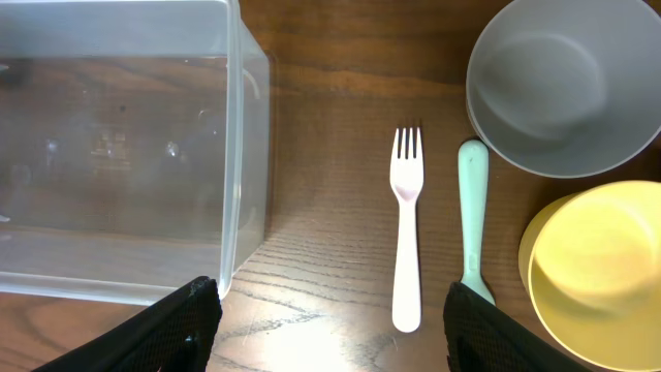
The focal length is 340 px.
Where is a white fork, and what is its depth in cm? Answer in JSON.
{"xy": [407, 166], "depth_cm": 26.2}
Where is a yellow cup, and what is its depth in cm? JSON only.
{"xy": [591, 241], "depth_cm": 24.9}
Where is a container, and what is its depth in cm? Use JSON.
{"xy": [134, 76], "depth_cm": 29.2}
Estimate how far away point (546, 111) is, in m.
0.25
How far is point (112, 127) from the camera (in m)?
0.30
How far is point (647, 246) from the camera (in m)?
0.24
